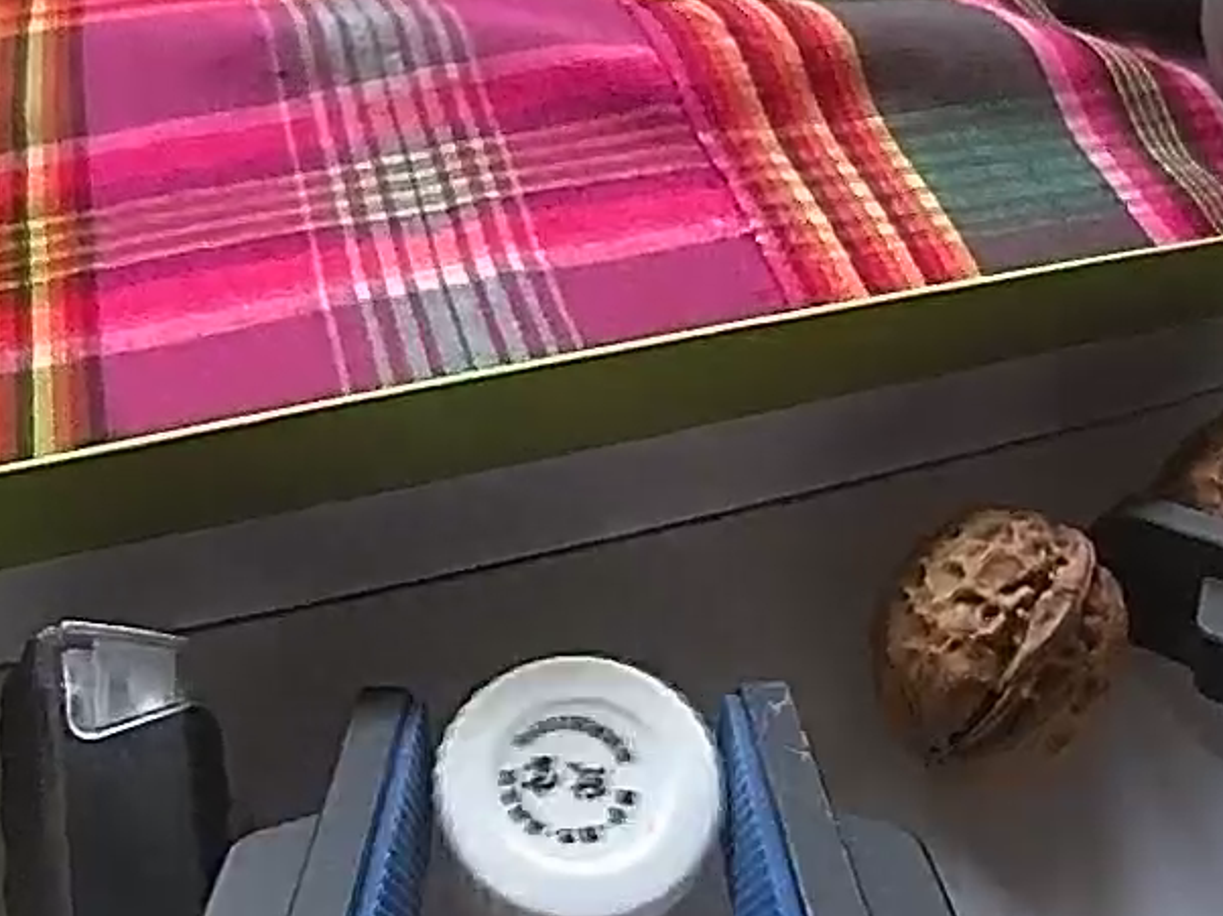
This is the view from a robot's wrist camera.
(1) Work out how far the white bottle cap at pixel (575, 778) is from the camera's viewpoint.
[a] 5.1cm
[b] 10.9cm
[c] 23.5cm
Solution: [b]
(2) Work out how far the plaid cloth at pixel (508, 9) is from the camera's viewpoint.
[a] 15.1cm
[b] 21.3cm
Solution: [b]
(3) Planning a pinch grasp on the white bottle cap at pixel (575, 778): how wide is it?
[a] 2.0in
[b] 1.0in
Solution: [b]
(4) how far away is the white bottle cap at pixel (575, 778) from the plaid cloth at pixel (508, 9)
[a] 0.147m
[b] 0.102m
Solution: [a]
